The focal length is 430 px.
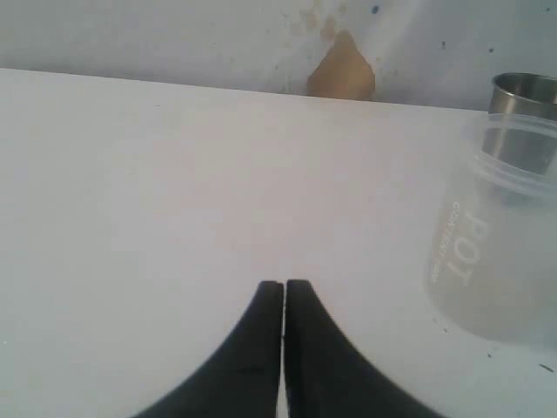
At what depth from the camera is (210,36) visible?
68.4 centimetres

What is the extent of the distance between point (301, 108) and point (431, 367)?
1.475ft

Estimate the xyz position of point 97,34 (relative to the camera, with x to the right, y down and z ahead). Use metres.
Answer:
(-0.289, -0.249, 0.694)

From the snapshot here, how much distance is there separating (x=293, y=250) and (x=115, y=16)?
1.692ft

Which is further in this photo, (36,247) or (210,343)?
(36,247)

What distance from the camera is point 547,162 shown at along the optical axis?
1.055ft

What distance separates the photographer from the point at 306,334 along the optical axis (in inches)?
3.38

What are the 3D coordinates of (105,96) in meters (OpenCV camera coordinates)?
(-0.256, -0.140, 0.646)

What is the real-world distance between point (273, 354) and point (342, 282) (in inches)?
10.93

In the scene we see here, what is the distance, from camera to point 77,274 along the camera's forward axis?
337 mm

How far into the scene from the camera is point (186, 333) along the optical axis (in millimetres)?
297

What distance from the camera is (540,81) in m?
0.454

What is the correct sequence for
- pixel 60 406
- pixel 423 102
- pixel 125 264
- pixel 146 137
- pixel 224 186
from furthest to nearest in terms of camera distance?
pixel 423 102 → pixel 146 137 → pixel 224 186 → pixel 125 264 → pixel 60 406

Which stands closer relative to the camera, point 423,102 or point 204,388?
point 204,388

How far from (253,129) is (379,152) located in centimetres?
17.1

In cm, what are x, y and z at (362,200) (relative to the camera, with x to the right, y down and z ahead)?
(9.0, 1.1, 45.1)

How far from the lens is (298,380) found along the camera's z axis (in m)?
0.084

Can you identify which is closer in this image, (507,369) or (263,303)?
(263,303)

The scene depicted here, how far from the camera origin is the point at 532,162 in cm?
32.6

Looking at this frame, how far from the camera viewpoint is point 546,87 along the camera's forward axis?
452mm

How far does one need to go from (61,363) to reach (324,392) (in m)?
0.263

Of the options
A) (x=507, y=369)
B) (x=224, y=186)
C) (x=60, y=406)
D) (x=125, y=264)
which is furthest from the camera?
(x=224, y=186)

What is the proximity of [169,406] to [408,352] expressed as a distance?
0.269 metres
